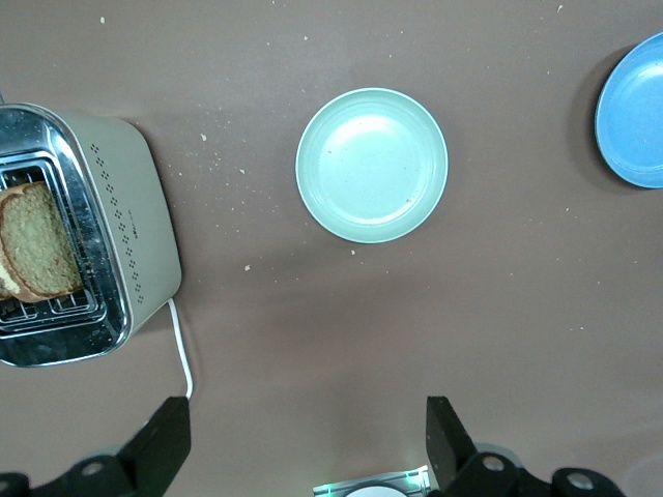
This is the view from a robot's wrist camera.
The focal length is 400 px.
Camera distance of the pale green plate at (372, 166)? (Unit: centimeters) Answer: About 54.3 centimeters
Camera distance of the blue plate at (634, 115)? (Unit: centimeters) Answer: About 53.3 centimeters
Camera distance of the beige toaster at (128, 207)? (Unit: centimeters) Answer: About 43.0 centimeters
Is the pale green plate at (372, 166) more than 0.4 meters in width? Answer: Nope
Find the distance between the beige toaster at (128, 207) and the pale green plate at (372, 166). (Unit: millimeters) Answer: About 303 millimeters
